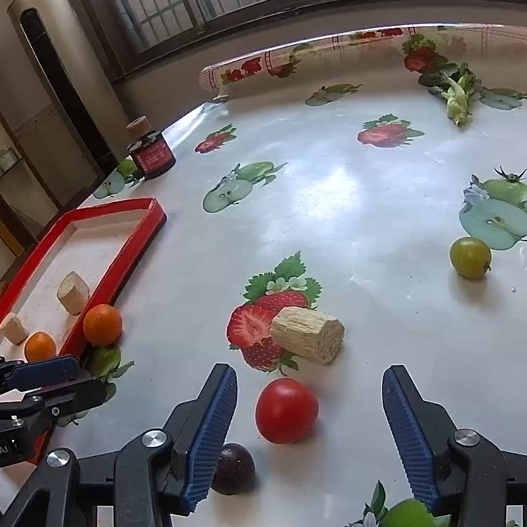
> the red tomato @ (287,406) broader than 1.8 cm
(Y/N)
Y
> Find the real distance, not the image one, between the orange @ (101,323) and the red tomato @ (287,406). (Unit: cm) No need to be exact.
18
